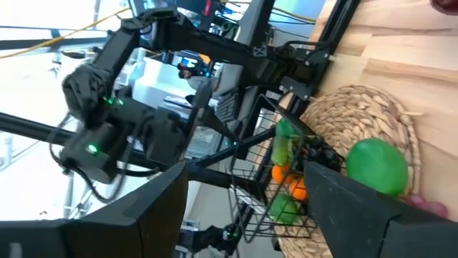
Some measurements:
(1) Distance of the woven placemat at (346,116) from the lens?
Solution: ~44.2 cm.
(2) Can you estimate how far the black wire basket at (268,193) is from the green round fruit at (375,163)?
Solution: ~42.1 cm.
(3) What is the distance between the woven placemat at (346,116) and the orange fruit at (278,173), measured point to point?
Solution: ~17.0 cm.
